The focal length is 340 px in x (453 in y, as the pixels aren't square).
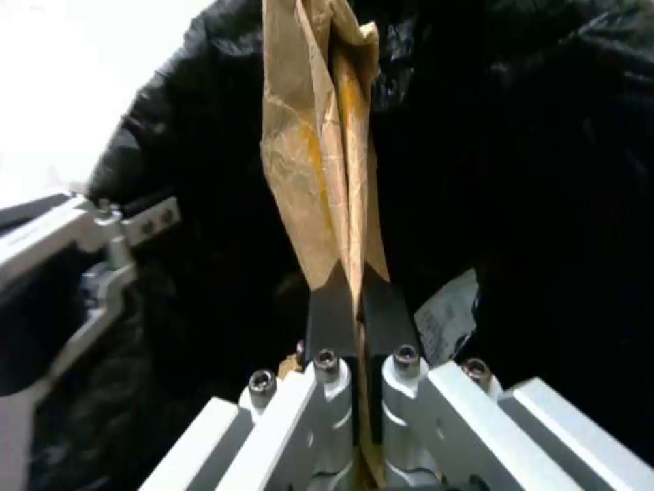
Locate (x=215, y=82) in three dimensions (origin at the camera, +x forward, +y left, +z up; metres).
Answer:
(0.193, 0.064, 0.069)

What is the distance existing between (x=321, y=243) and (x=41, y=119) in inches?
18.89

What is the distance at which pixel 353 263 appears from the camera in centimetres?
11.3

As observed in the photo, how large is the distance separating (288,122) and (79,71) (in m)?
0.454

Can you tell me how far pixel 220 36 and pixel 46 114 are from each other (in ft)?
1.266

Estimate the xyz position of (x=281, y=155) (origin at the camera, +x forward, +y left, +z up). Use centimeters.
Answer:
(13.8, 1.9, 2.7)

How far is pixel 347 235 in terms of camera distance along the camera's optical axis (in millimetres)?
119

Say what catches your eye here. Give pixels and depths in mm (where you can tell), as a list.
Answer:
- black-lined bin (531, 136)
- paper bag (320, 151): 130 mm

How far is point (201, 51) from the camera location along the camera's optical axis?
185 mm

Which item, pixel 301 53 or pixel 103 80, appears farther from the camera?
pixel 103 80

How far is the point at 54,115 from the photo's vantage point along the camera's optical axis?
428mm

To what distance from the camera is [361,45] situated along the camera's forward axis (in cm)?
13.0

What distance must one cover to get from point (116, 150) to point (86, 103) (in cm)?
35.0

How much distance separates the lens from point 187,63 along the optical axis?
184mm

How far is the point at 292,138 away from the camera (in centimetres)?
13.5

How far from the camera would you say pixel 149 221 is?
184 mm

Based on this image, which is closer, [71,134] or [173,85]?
[173,85]

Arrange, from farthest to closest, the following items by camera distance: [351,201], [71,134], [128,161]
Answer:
[71,134], [128,161], [351,201]
